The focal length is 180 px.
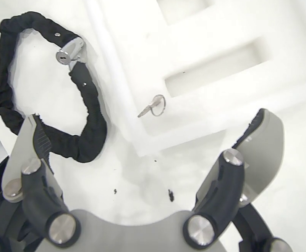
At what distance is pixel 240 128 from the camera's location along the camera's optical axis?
0.208 meters

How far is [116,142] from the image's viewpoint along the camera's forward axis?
241 millimetres

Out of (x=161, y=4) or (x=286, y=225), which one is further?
(x=286, y=225)

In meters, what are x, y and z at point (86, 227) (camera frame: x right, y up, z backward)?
(-0.023, -0.034, -0.063)

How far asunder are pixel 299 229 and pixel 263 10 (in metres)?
0.233

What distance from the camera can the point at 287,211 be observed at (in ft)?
0.690

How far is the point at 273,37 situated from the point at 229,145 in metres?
0.118

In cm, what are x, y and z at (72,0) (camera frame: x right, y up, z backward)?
(-11.5, 17.7, -23.0)

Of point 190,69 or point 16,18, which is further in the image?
point 16,18

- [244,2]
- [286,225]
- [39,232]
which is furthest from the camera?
[286,225]

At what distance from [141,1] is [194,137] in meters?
0.154

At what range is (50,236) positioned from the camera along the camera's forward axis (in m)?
0.057

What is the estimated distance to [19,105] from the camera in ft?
0.870

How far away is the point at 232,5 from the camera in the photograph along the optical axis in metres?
0.168

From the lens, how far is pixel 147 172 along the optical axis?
0.239 meters

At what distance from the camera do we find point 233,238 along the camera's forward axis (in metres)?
0.226

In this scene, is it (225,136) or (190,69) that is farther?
(225,136)

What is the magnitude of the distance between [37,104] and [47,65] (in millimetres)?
60

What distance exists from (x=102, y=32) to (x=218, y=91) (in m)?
0.137

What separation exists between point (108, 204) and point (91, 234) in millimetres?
209

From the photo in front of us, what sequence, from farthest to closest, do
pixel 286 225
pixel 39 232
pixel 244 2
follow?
1. pixel 286 225
2. pixel 244 2
3. pixel 39 232

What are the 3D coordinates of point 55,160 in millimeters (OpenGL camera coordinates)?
(-144, -51, -263)

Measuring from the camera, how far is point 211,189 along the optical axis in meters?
0.082
